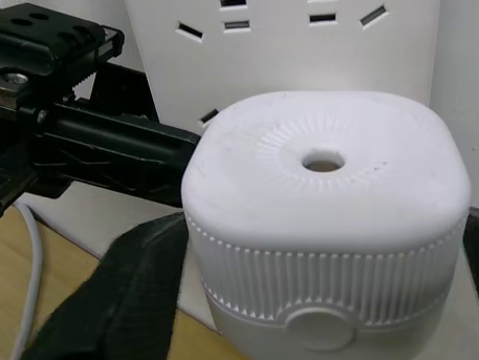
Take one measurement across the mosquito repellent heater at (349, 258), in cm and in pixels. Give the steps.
Physical size ≈ 5.2 cm
Endpoints: (196, 258), (457, 258)
Size in pixels = 457 − 196 = 261 px
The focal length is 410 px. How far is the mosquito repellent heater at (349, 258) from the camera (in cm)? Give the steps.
Distance = focal length × physical size ÷ size in pixels = 410 × 5.2 ÷ 261 = 8.2 cm
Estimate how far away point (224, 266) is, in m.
0.079
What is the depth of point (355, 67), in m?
0.115
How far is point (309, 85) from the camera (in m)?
0.118
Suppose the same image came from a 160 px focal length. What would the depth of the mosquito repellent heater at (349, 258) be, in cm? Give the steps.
Distance = focal length × physical size ÷ size in pixels = 160 × 5.2 ÷ 261 = 3.2 cm
